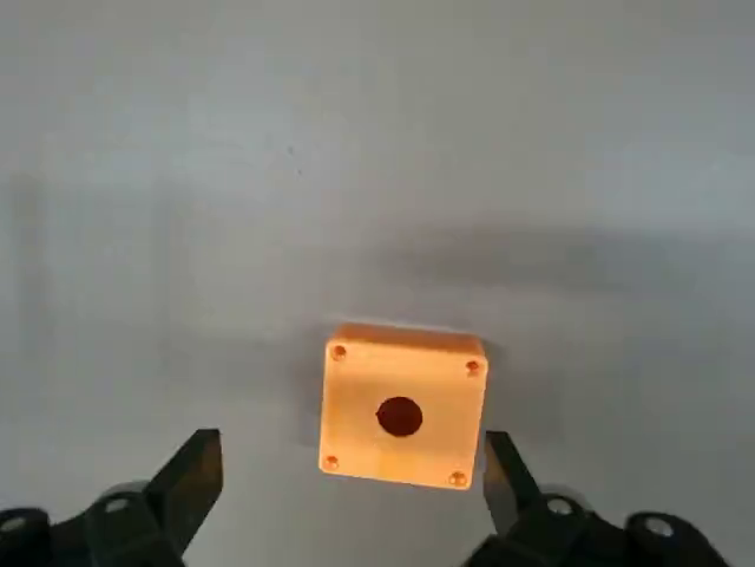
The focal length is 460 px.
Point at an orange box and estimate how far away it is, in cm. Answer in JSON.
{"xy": [405, 389], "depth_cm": 22.0}
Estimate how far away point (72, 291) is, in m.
0.257
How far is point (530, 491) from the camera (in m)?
0.106
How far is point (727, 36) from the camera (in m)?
0.212
